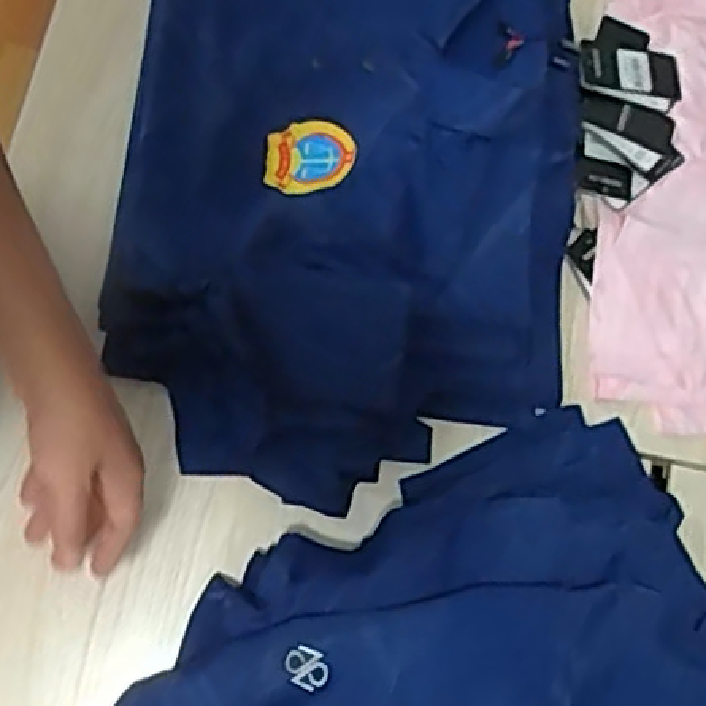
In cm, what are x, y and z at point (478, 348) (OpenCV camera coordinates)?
(9.8, -0.1, 74.5)

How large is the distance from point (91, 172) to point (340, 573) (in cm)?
42.5

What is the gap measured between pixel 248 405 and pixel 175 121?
267mm

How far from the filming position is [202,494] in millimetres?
704

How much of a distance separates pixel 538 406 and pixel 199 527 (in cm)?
29.7

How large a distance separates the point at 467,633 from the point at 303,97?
480mm

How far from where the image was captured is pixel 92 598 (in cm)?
67.2

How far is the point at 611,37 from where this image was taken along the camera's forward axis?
0.903 meters

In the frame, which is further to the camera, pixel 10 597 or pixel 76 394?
pixel 10 597

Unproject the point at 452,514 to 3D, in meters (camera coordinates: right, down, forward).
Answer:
(0.070, 0.119, 0.649)

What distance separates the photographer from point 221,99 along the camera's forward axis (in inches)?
30.80

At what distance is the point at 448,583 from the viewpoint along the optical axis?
1.974 ft

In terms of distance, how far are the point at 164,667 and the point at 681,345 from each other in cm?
50.5

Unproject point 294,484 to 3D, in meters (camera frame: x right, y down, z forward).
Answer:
(-0.049, 0.106, 0.705)

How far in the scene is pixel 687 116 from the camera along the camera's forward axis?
2.861 feet

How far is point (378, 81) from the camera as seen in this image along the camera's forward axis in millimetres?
804

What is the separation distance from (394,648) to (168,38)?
55.1cm

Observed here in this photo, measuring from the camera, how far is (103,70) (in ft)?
2.646

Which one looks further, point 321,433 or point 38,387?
point 321,433

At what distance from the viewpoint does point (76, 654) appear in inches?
25.77
